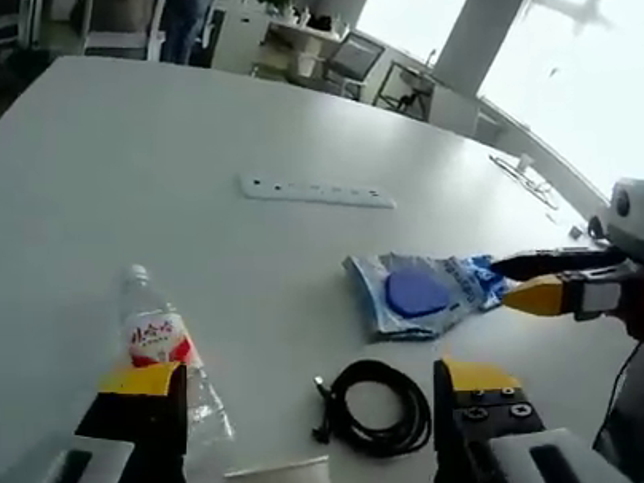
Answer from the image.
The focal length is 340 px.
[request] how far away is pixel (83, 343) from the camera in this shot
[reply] 22.7 cm
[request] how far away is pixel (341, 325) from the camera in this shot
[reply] 36.3 cm
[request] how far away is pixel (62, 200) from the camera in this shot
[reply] 31.9 cm
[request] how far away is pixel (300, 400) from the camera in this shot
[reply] 27.9 cm
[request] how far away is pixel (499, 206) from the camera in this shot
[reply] 89.7 cm
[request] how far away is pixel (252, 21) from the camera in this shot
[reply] 249.7 cm
